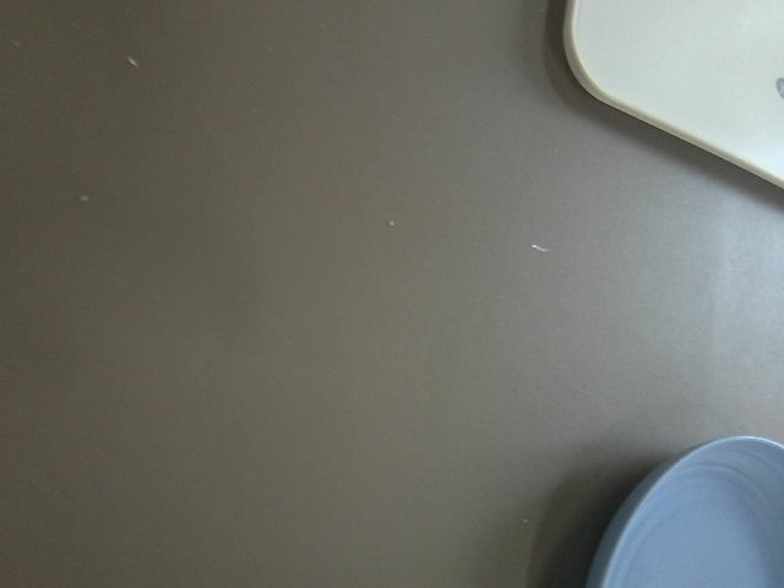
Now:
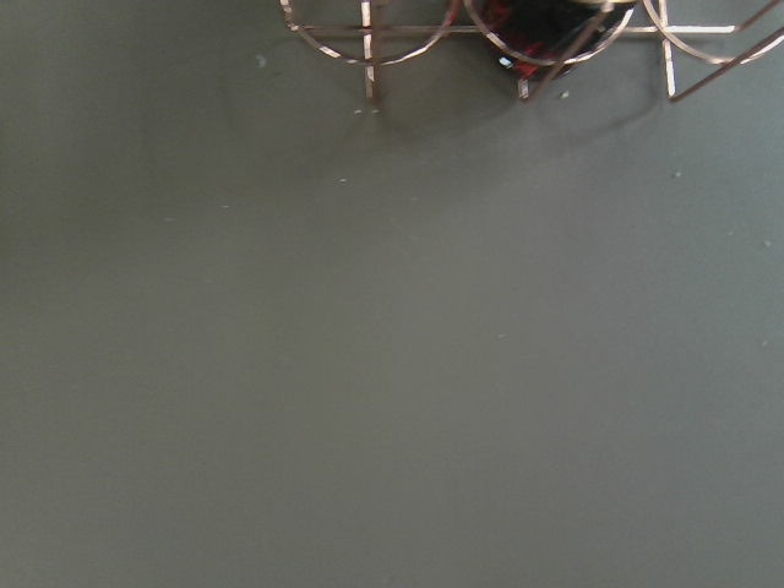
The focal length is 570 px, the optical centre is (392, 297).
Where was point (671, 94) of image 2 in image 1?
out of view
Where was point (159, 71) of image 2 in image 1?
out of view
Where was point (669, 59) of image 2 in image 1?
out of view
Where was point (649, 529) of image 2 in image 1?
out of view
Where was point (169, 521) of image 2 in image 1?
out of view
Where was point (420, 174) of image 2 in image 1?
out of view
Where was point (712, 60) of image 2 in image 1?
out of view
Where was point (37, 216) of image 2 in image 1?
out of view
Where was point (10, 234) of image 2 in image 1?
out of view
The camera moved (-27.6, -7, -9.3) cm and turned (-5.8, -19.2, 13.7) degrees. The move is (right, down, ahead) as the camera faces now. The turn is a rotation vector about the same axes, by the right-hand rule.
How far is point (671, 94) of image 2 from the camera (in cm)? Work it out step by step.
Same point in image 1: out of view, so can't triangulate
Estimated depth ≈ 34.5 cm
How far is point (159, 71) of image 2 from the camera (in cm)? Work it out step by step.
Same point in image 1: out of view, so can't triangulate
Estimated depth ≈ 32.4 cm
